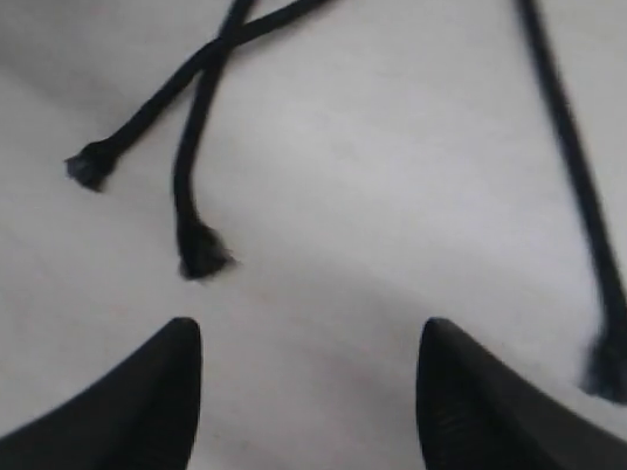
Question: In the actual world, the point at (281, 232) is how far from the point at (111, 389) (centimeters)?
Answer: Approximately 15.4 centimeters.

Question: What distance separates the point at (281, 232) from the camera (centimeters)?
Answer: Approximately 23.7 centimeters.

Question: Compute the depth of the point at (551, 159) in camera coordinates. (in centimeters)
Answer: Approximately 21.2 centimeters.

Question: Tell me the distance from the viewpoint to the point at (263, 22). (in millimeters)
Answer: Approximately 240 millimeters.

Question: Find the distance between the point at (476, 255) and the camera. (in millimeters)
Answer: Approximately 216 millimeters.

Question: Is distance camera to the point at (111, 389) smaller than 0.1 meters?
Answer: Yes.

